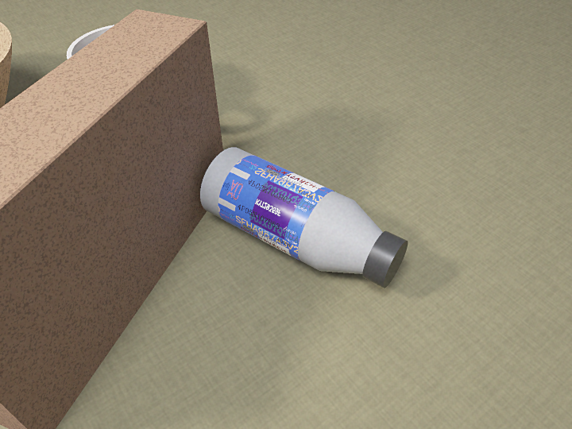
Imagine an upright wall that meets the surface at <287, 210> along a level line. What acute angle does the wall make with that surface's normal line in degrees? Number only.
37
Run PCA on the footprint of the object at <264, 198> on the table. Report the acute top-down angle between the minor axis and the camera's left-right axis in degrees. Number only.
55
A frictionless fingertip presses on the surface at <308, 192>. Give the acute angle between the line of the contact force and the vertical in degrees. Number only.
3
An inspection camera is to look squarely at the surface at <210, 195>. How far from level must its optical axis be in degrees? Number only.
21
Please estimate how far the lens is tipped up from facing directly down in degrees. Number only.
44
